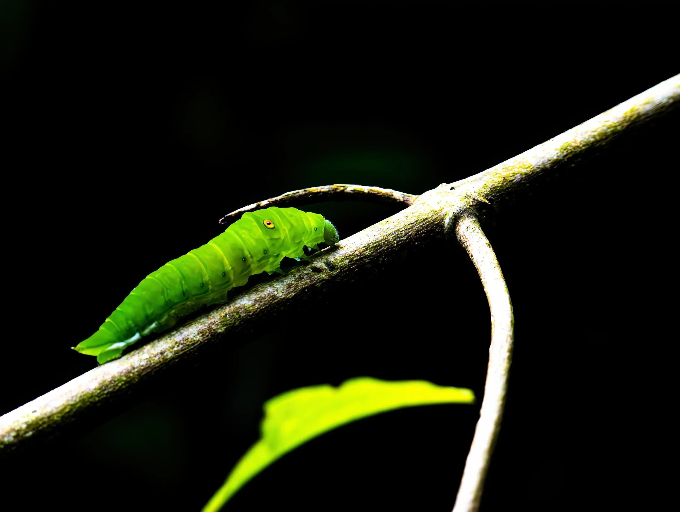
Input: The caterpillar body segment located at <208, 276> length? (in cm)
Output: 4.3
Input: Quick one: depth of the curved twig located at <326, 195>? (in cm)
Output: 8.9
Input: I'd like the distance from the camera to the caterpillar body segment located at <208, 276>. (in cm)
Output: 8.7
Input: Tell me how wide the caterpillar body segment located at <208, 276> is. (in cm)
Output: 0.9
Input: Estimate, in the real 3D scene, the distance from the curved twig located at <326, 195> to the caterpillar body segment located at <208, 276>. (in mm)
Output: 22
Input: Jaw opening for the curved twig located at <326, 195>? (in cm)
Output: 0.2
